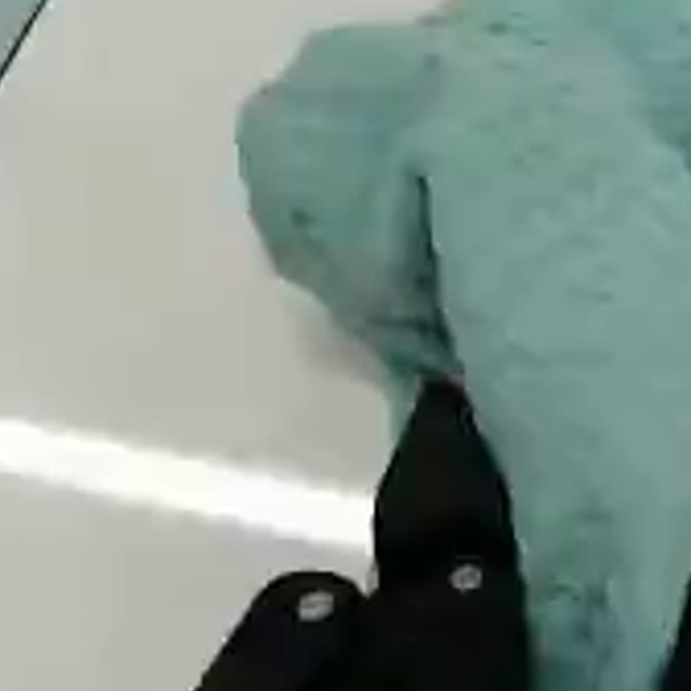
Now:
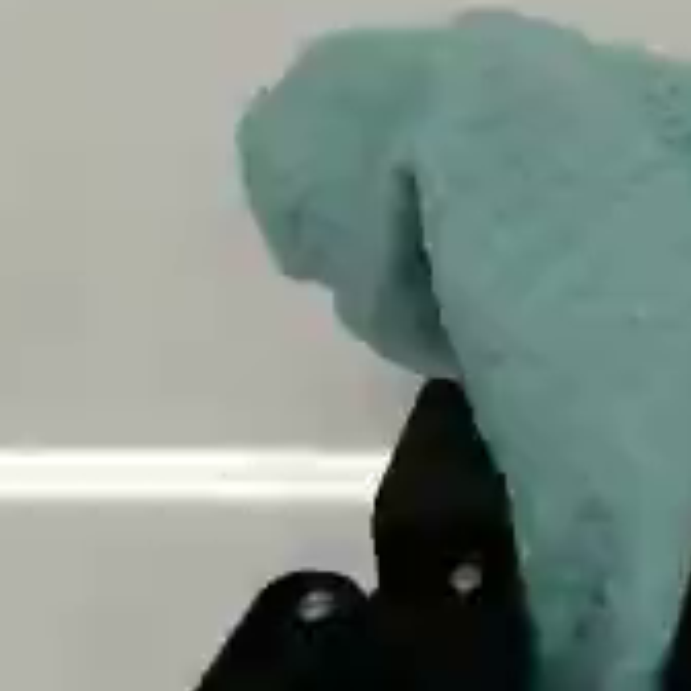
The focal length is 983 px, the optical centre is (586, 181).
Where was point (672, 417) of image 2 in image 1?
moved
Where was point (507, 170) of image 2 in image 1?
moved
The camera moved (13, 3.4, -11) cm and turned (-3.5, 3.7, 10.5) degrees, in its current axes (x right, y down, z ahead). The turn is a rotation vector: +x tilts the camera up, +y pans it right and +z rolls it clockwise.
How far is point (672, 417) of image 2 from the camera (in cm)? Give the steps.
Match in image 1: it moved, so can't triangulate
Estimated depth ≈ 13.6 cm
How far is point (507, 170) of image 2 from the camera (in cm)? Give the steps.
Match in image 1: it moved, so can't triangulate
Estimated depth ≈ 15.5 cm
